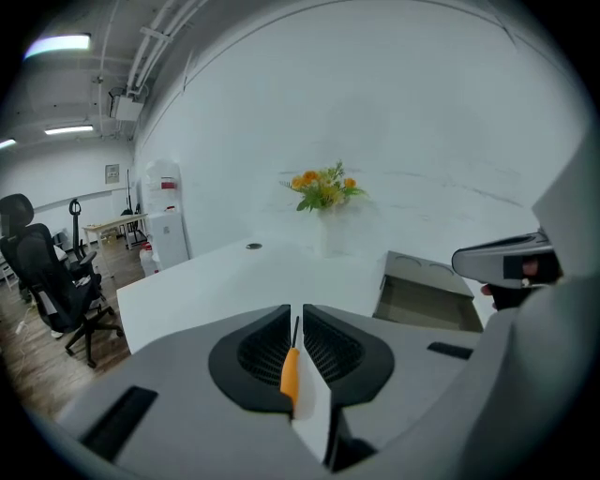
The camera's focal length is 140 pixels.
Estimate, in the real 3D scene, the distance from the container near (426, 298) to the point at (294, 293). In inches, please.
12.8

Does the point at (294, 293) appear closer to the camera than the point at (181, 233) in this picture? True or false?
True.

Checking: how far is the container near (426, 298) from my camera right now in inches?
10.3

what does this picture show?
a wrist-camera view of a gripper at a white table with a vase of flowers and an open grey box, in an office-like room.

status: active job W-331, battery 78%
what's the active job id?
W-331

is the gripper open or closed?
it looks mostly closed, with an orange and white object between the jaws.

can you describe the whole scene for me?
a gripper is over a white table in a bright room with white walls, with an orange and white object between its black jaws. on the table there's a white vase of yellow and orange flowers and an open grey box, and another gripper-like device is on the right. off to the left are a black office chair, a white water dispenser and a wood-look floor.

